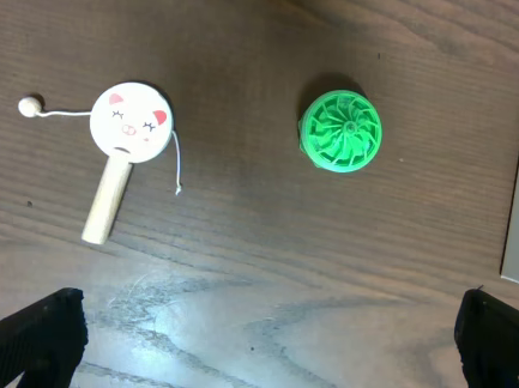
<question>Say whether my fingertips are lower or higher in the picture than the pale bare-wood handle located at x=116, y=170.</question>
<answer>Lower.</answer>
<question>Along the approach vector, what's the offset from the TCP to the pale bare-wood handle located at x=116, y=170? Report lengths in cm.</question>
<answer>14.5 cm.</answer>
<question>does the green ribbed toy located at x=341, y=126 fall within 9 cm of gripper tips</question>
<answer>Nope.</answer>
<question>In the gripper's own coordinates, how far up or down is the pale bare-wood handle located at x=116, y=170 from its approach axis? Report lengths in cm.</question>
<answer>Down 3.2 cm.</answer>
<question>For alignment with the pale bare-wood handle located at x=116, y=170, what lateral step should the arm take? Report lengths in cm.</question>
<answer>Left 9.1 cm.</answer>
